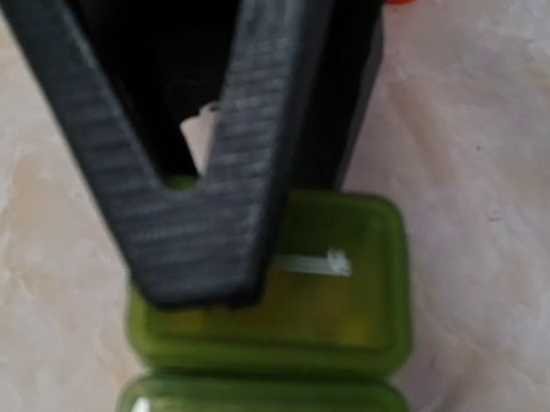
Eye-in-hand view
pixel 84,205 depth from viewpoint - 22.5 cm
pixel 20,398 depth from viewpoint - 18.2 cm
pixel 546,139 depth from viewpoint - 29.1 cm
